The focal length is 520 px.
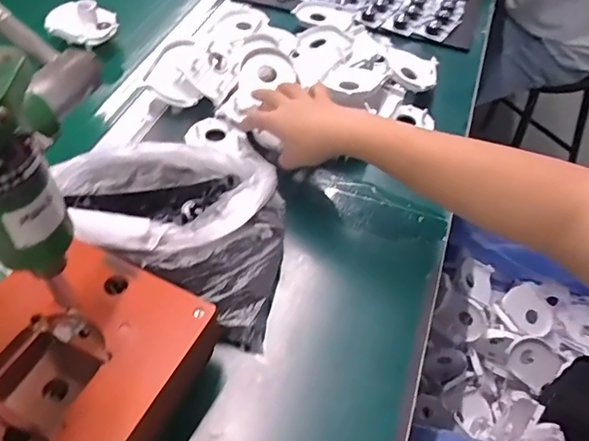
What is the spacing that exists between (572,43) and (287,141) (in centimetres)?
78.4

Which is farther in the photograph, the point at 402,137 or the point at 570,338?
the point at 570,338

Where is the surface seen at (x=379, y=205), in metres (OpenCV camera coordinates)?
(0.087, -0.015, 0.539)

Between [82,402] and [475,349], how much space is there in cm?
60.3

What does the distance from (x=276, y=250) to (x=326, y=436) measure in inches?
6.39

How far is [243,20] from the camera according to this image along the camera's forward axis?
715mm

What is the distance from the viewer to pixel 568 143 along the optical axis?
4.980 ft

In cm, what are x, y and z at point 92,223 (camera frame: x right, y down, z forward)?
(-16.5, 0.3, 42.6)

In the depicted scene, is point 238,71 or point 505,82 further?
point 505,82

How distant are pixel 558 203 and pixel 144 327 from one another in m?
0.32

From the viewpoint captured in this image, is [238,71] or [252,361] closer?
[252,361]

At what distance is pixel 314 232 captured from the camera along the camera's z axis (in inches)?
20.70

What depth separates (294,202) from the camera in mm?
532

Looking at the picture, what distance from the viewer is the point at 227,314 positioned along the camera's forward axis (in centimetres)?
42.7

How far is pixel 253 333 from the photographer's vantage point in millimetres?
429

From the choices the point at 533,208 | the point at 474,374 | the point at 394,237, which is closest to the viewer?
the point at 533,208

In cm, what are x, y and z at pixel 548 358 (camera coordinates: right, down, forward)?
(36.0, 19.6, 74.3)

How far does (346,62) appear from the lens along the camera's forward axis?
0.62 metres

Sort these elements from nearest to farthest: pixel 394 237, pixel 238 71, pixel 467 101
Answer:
1. pixel 394 237
2. pixel 238 71
3. pixel 467 101

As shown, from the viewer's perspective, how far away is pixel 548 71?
1.08m

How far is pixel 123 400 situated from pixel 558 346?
71.1 cm

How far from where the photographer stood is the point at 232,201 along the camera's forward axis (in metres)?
0.48

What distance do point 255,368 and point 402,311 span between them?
0.449 feet
